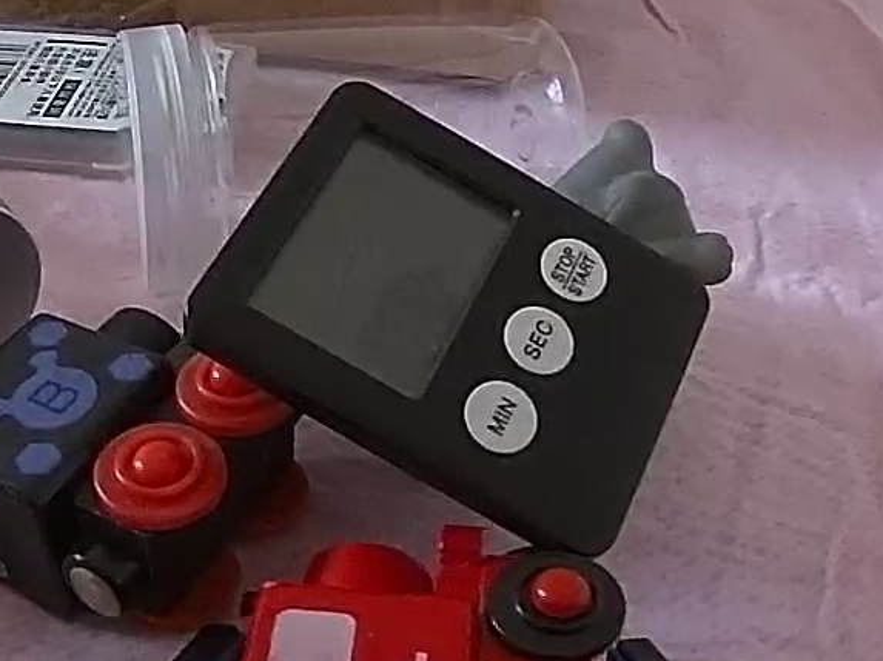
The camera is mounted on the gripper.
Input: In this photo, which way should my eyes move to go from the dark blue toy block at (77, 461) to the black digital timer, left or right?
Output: Right.
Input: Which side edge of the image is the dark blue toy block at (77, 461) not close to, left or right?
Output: Right.
